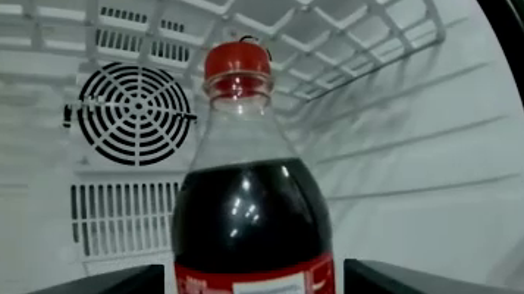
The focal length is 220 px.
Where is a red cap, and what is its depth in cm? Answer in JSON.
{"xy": [237, 66], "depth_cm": 8.0}
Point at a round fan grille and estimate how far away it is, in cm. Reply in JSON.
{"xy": [134, 113], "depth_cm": 13.8}
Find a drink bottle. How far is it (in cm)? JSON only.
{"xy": [256, 234], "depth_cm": 5.6}
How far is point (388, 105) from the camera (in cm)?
17.4
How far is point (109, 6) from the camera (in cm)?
13.9
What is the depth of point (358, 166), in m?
0.197
